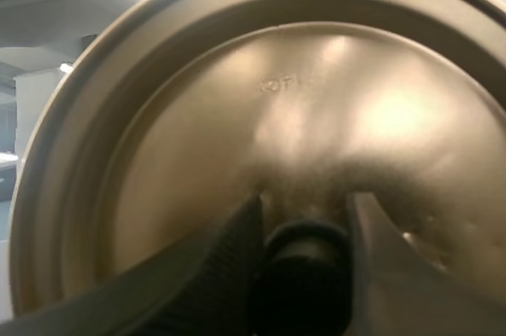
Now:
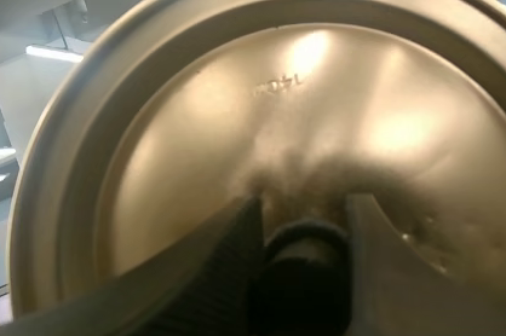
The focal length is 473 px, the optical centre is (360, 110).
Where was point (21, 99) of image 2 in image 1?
[39, 110]
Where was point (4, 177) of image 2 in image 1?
out of view
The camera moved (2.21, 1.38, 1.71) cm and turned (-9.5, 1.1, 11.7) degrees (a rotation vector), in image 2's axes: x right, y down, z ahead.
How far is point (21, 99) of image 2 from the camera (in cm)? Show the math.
In image 1: (39, 110)
Lens distortion: too large to triangulate
Depth ~ 429.3 cm
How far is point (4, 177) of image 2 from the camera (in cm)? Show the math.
In image 1: out of view, so can't triangulate
Depth ~ 549.6 cm
